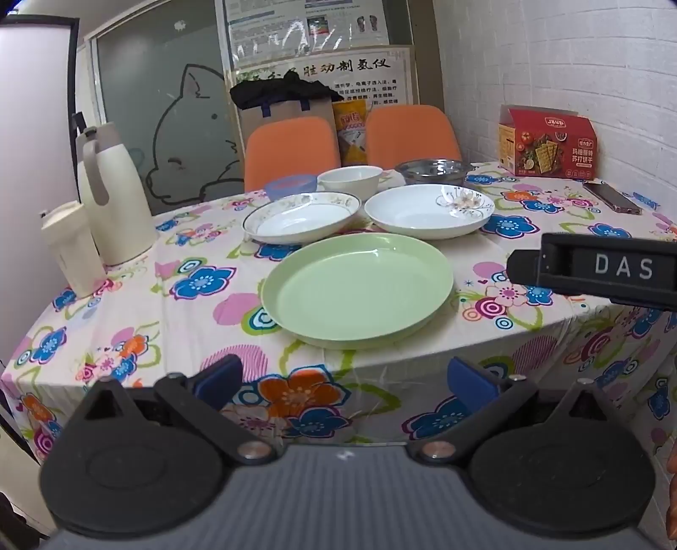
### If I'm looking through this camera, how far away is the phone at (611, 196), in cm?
44.2

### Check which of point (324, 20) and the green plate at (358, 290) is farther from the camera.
point (324, 20)

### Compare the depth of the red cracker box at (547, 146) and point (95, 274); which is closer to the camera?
point (95, 274)

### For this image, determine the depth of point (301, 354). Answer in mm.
240

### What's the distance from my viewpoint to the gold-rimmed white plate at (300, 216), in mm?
489

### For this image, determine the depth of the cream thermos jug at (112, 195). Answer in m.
0.409

